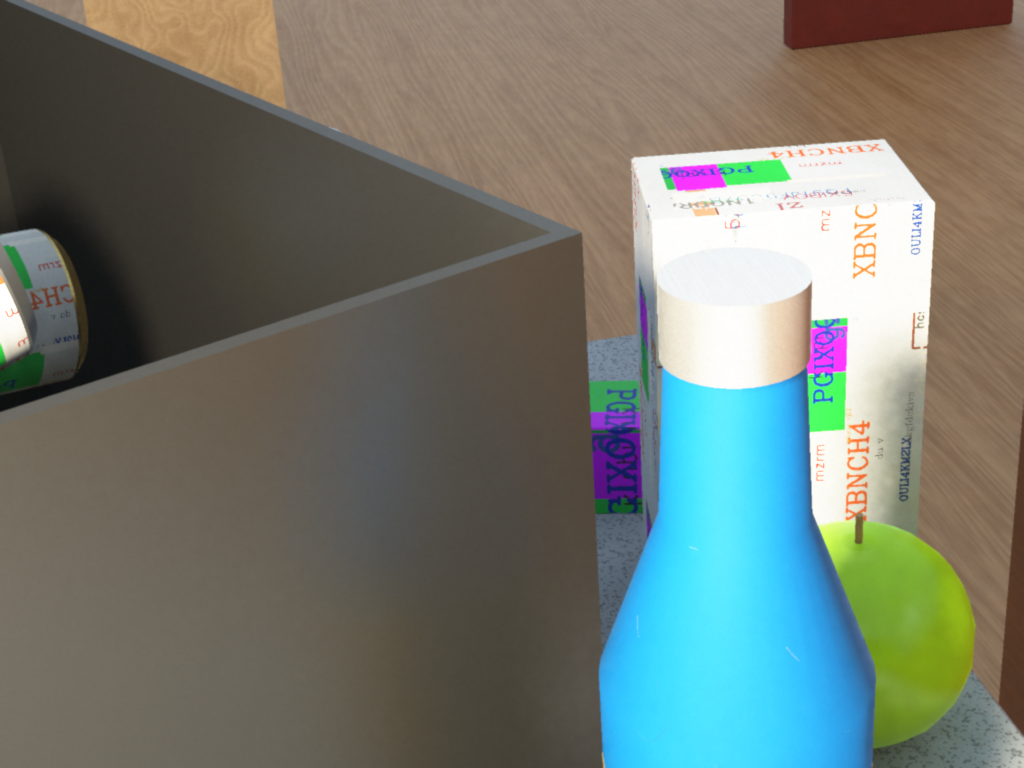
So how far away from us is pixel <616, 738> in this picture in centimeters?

35.5 cm

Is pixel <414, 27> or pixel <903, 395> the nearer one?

pixel <903, 395>

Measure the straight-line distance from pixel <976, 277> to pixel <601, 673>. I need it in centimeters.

222.9 cm

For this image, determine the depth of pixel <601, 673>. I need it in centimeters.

36.2 cm

